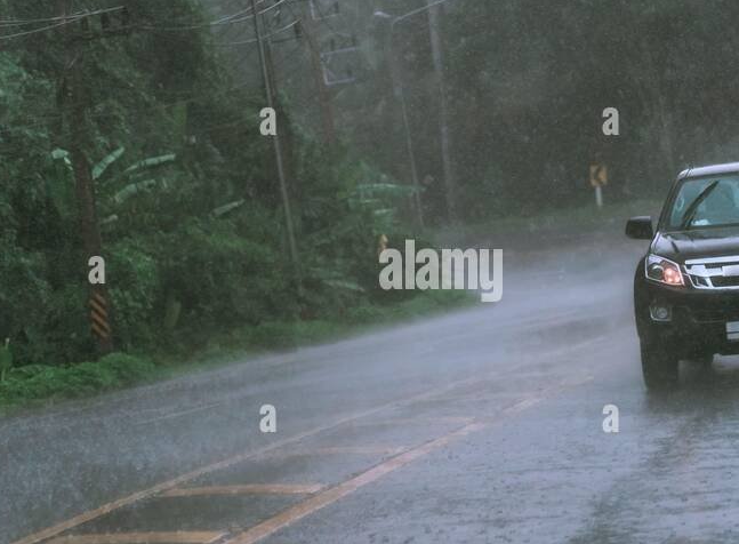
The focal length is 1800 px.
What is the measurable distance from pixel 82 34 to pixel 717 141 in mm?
51458

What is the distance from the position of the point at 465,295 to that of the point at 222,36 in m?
22.1

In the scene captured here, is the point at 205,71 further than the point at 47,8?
Yes

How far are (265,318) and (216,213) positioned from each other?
4.56 meters

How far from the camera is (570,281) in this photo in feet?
143

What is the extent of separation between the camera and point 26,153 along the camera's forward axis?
31.9 meters

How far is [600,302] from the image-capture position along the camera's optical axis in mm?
31612

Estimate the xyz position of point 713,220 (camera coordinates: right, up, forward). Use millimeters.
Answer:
(2846, 431, 14855)

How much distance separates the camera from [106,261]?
31.8m

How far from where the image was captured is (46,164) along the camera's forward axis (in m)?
32.7

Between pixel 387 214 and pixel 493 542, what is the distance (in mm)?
36857

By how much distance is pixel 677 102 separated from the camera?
251 feet

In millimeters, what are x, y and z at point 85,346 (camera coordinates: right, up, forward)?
(-4801, -1268, 30675)

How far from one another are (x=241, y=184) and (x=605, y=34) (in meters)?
34.5

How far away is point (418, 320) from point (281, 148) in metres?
4.58

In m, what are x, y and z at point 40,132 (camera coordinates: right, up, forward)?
(-5.88, 2.50, 32.63)

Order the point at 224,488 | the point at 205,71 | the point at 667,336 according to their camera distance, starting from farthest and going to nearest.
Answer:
the point at 205,71 > the point at 667,336 > the point at 224,488

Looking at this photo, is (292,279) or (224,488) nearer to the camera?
(224,488)

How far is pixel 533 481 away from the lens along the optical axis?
34.6 feet

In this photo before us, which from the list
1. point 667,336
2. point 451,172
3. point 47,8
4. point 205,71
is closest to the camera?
point 667,336

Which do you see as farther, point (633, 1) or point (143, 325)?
point (633, 1)

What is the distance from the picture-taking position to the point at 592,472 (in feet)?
35.1

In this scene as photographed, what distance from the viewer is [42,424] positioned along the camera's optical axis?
20.1 metres
